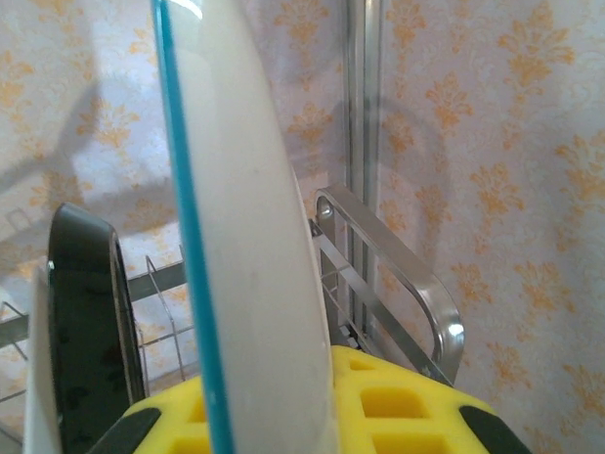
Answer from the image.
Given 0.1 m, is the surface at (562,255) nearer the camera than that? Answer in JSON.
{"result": false}
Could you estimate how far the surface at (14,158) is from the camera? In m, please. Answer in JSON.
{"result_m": 0.360}
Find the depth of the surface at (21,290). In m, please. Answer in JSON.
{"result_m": 0.436}
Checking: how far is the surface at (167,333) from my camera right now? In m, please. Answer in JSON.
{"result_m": 0.568}
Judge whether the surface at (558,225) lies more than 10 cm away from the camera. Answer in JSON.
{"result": true}
